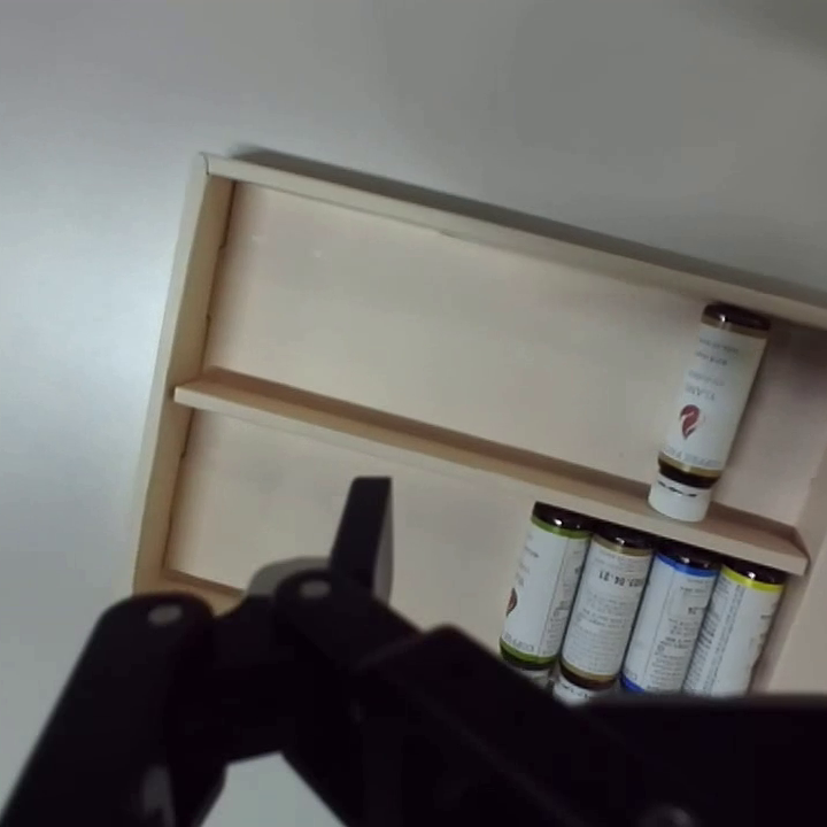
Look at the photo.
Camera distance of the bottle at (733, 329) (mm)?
294

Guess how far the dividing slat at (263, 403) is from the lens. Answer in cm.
32.4

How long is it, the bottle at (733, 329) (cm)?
8.0

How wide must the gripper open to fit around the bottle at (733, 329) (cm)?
2.3

